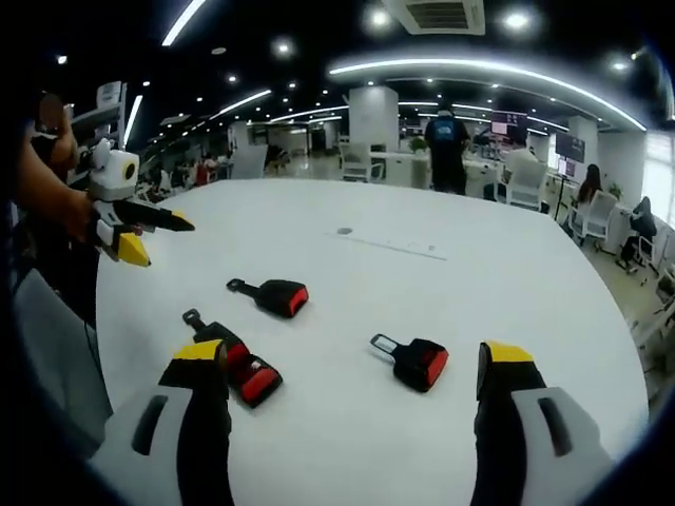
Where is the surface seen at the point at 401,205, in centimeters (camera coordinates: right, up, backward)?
(21.1, 16.8, -79.0)

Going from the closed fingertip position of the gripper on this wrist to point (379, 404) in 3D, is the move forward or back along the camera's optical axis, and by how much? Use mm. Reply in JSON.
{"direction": "forward", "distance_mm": 53}

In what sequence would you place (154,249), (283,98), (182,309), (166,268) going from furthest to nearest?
(283,98) → (154,249) → (166,268) → (182,309)

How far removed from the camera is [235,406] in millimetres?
169

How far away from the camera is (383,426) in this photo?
15.6 centimetres

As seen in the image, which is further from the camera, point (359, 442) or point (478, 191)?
point (478, 191)

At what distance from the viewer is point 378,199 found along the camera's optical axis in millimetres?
852

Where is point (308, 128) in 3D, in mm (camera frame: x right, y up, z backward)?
(-925, 3241, -5221)

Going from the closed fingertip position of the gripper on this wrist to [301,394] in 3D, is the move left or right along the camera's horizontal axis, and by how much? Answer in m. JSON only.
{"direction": "left", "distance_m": 0.047}

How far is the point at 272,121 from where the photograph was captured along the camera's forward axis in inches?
208.26

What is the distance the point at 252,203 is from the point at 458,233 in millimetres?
771

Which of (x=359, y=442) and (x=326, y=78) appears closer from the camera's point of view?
(x=359, y=442)

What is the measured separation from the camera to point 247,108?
4939 mm

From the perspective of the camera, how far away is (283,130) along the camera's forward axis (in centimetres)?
534.8

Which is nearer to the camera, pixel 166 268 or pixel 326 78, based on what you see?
pixel 166 268

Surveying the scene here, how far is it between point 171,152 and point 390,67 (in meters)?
5.594

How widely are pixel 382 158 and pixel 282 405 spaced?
3050 mm

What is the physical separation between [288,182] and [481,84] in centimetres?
479.9

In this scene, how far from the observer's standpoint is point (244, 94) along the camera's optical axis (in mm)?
4053

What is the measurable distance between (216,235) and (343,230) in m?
0.374

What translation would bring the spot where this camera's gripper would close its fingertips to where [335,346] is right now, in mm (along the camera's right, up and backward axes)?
(-13, -53, -126)

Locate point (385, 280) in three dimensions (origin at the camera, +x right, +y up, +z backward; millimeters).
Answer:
(71, -51, -370)

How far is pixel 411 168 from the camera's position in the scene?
269.5 centimetres

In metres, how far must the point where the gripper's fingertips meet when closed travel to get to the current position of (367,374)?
0.115

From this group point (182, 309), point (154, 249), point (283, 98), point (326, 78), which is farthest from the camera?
point (283, 98)

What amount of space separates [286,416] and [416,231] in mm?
509

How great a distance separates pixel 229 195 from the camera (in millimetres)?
1050
